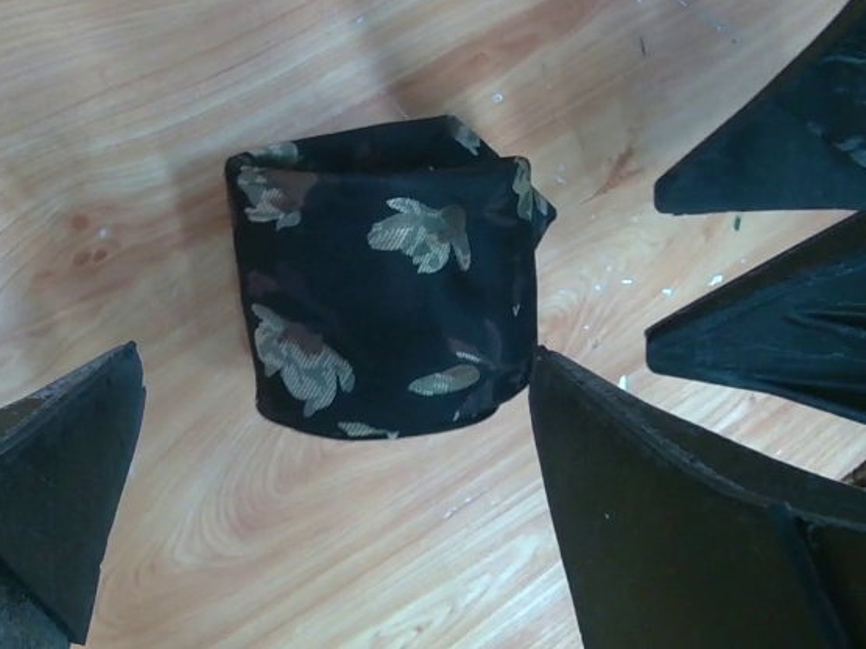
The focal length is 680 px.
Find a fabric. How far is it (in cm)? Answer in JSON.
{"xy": [391, 221], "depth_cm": 16.7}
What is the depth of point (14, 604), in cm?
9.0
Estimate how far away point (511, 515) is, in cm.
27.0
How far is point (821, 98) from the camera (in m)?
0.196
